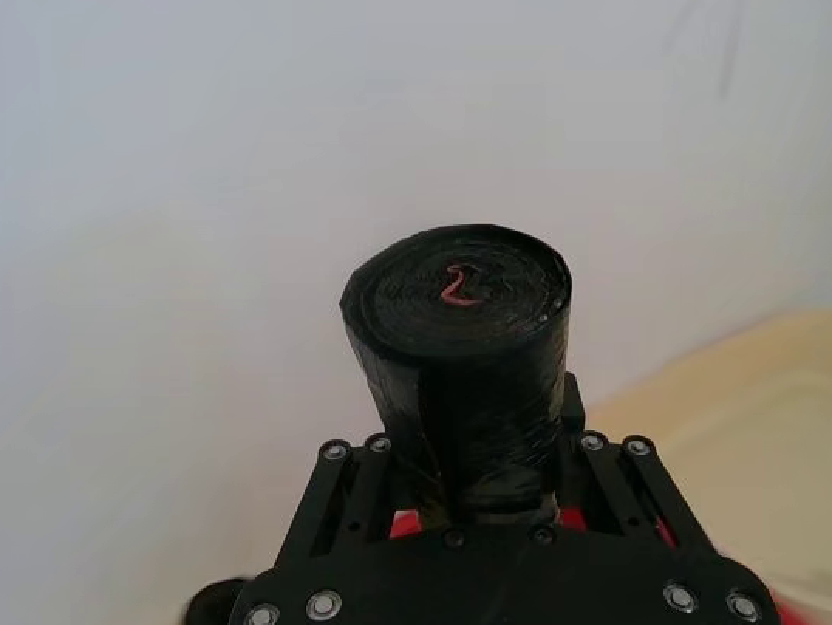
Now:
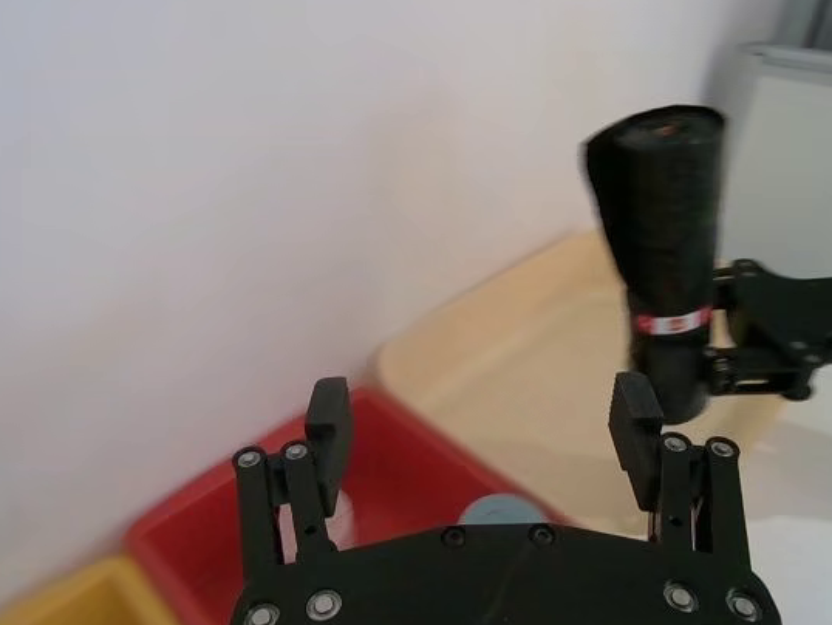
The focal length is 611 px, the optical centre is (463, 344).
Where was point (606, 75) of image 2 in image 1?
[811, 157]
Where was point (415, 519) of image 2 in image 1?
hidden
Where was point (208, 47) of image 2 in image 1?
[459, 163]
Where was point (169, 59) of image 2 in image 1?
[432, 175]
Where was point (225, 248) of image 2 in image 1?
hidden
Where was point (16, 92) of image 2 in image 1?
[337, 204]
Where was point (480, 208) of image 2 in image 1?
[680, 286]
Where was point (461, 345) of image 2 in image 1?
[661, 417]
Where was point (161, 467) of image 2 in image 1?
hidden
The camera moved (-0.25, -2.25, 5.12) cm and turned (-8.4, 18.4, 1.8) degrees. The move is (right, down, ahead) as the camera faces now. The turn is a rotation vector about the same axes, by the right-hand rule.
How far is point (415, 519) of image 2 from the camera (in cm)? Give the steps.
Match in image 1: hidden, so can't triangulate
Estimated depth: about 43.8 cm
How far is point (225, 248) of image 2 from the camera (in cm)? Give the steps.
Match in image 1: hidden, so can't triangulate
Estimated depth: about 32.3 cm
